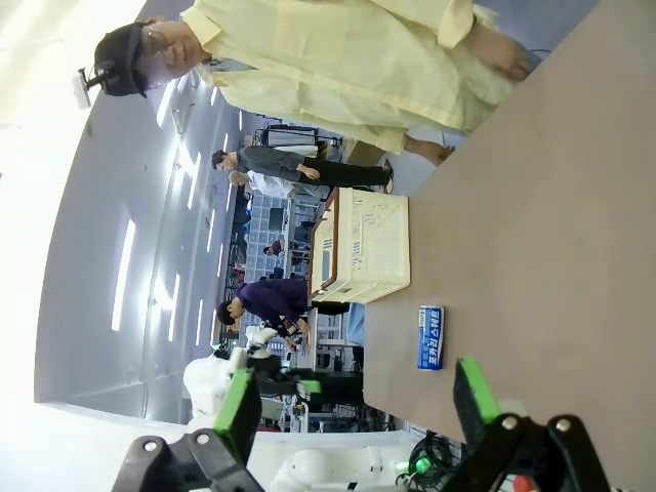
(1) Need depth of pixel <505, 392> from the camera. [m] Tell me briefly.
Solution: Pixel <505, 392> is at a depth of 0.54 m.
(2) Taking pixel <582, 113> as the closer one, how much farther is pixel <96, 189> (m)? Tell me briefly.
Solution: Measured from the camera, pixel <96, 189> sits behind pixel <582, 113> by 1.95 m.
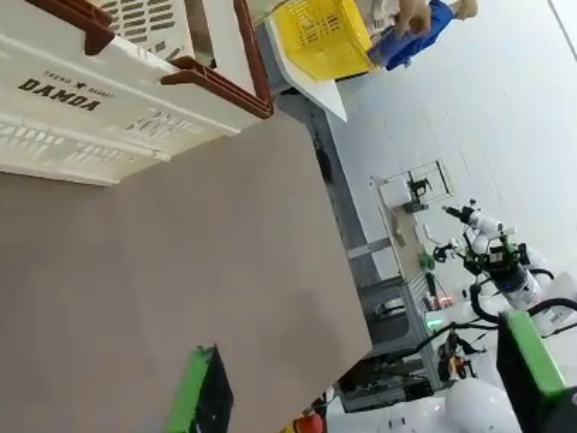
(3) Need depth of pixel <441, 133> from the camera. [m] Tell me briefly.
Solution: Pixel <441, 133> is at a depth of 4.70 m.
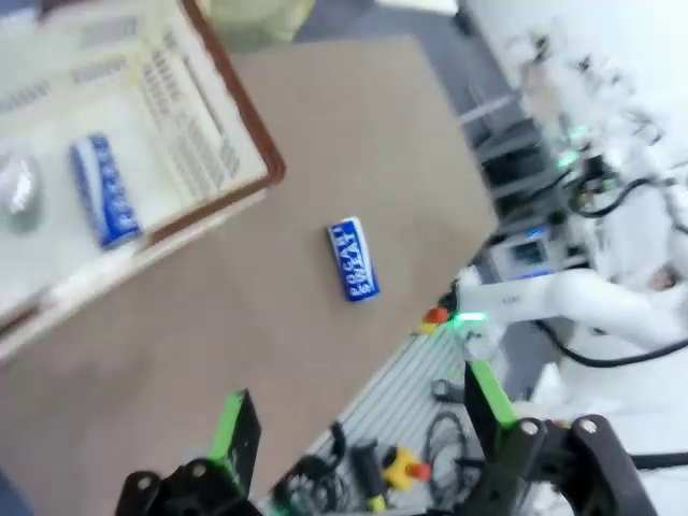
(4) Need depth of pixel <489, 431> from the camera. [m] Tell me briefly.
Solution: Pixel <489, 431> is at a depth of 0.11 m.
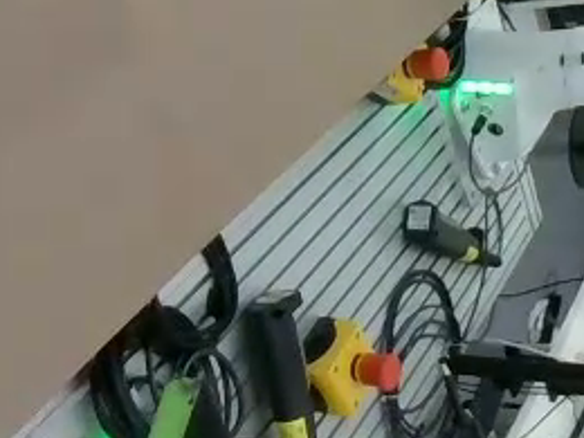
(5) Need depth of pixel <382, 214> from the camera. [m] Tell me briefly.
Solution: Pixel <382, 214> is at a depth of 1.01 m.
